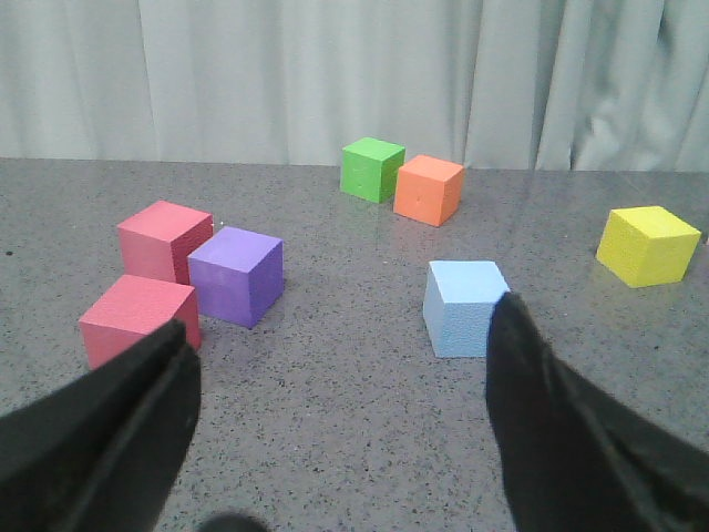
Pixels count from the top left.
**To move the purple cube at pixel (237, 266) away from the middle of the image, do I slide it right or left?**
left

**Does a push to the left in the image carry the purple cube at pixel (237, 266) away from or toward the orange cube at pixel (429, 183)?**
away from

